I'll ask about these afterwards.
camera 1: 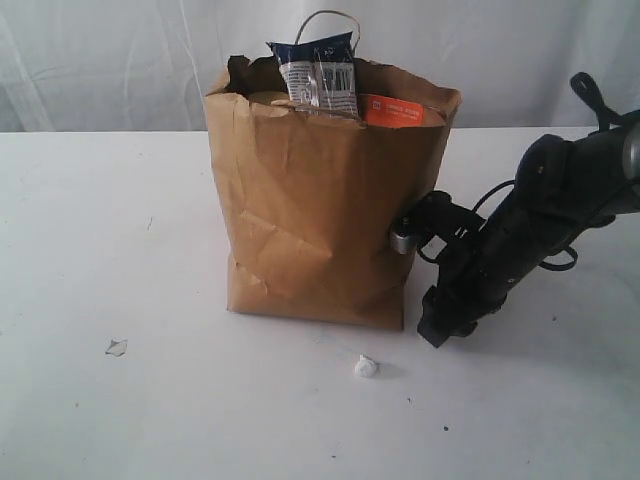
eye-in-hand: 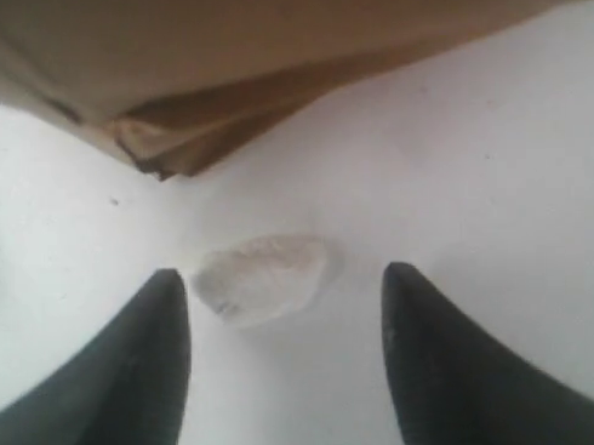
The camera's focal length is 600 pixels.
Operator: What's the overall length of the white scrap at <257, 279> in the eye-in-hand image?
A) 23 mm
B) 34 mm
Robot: B
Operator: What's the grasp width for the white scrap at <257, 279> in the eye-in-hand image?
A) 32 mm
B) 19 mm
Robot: B
